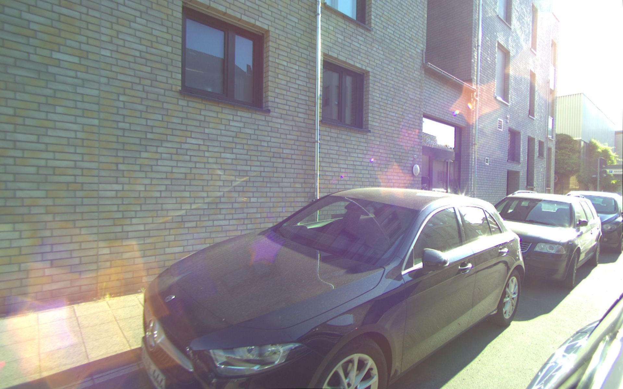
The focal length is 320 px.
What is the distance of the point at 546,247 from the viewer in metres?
5.04

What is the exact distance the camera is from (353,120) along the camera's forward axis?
285 inches

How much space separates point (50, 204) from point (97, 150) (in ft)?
2.38

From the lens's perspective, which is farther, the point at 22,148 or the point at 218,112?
the point at 218,112

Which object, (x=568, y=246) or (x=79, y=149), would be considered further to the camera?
(x=568, y=246)

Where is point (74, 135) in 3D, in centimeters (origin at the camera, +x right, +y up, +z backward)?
(-257, 59, -356)

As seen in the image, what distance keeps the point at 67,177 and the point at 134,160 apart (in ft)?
2.33

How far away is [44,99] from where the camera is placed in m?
3.41

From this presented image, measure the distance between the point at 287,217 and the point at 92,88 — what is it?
8.70ft

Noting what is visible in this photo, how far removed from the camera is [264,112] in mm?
5198

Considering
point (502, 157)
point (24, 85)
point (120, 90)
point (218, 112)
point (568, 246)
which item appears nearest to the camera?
point (24, 85)

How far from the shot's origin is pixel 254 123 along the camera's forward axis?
5067 mm

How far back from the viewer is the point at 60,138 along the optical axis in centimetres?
351

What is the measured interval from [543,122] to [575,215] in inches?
490

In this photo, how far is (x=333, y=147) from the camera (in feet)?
20.5

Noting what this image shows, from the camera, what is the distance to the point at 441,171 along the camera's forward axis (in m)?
12.9

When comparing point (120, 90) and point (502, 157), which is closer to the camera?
point (120, 90)

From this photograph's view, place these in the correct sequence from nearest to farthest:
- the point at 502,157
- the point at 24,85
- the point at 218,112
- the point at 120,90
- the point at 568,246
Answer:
the point at 24,85
the point at 120,90
the point at 218,112
the point at 568,246
the point at 502,157

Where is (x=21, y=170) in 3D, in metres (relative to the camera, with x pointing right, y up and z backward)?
(-2.93, 0.20, -3.30)

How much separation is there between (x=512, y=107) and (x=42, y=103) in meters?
14.5

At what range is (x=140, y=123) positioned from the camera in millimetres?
4005

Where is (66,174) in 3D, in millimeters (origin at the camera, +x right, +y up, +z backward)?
(-2651, 168, -3549)

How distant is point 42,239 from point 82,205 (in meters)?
0.49
